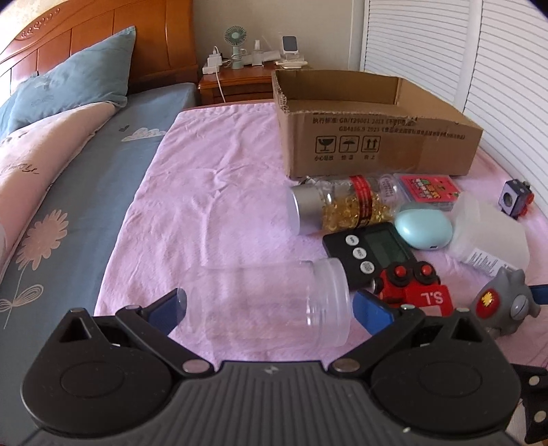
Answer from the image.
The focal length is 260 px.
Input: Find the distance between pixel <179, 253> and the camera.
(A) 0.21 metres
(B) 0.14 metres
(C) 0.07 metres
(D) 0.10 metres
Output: A
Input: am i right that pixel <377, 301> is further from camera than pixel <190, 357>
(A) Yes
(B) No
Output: A
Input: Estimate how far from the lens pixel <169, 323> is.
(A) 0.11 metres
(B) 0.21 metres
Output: A
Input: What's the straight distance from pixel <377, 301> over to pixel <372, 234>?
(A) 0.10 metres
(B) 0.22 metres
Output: A
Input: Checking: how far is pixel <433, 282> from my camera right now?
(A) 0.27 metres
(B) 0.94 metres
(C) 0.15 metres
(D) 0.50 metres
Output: C
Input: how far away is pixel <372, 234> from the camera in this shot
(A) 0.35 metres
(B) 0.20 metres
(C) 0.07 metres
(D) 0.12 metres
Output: B
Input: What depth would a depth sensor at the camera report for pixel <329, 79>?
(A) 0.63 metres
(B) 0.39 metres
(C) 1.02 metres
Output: B
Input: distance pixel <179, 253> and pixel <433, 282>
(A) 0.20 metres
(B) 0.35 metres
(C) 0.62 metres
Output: A
